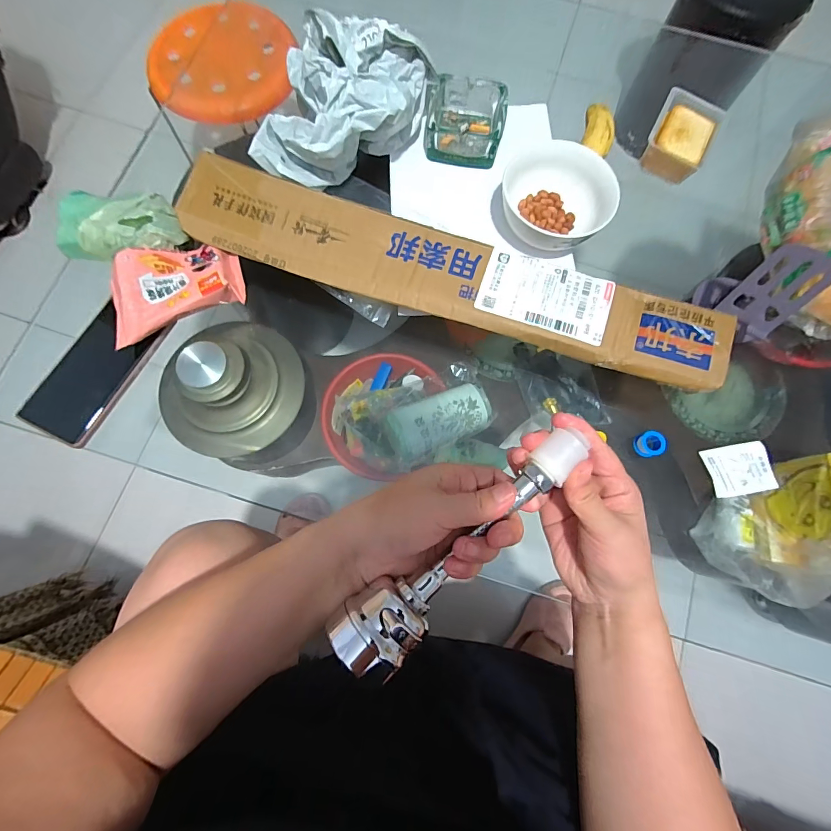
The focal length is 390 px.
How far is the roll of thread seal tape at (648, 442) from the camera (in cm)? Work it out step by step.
Opposite edges: (632, 444), (668, 444)
Real size ≈ 3.6 cm
Size in the image = 668 - 632 = 36 px
Distance = focal length · real size / size in the image = 390 · 3.6 / 36 = 39.0 cm
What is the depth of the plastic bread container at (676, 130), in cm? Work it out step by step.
Opposite edges: (700, 98), (661, 179)
Real size ≈ 11.0 cm
Size in the image = √((700 - 661)² + (179 - 98)²) = 90 px
Distance = focal length · real size / size in the image = 390 · 11.0 / 90 = 47.7 cm
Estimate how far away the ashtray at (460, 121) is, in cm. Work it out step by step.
Opposite edges: (466, 77), (466, 167)
Real size ≈ 11.2 cm
Size in the image = 167 - 77 = 90 px
Distance = focal length · real size / size in the image = 390 · 11.2 / 90 = 48.5 cm
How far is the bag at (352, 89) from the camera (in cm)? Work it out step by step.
Opposite edges: (382, 19), (312, 189)
Real size ≈ 19.9 cm
Size in the image = √((382 - 312)² + (189 - 19)²) = 184 px
Distance = focal length · real size / size in the image = 390 · 19.9 / 184 = 42.2 cm
